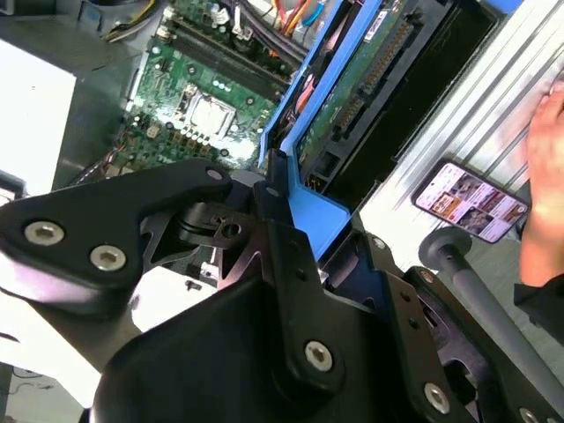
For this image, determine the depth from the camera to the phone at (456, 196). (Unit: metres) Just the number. 0.483
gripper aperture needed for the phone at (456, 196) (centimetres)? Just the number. 7.7
